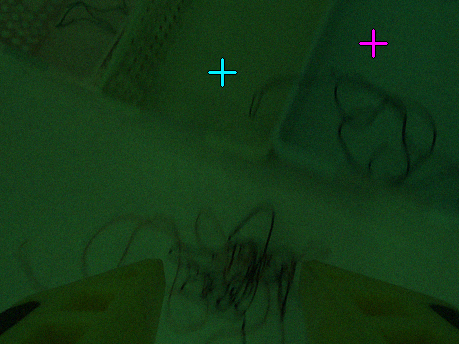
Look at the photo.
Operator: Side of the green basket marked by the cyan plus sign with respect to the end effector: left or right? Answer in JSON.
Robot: {"result": "left"}
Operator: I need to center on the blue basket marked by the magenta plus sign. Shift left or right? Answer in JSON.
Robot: {"result": "right"}
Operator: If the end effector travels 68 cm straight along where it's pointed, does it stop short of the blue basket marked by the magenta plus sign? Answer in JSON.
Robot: {"result": false}
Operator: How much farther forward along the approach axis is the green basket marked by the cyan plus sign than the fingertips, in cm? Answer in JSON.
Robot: {"result_cm": 33.1}
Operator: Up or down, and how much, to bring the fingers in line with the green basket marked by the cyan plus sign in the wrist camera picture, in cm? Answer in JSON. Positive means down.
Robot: {"down_cm": -2.2}
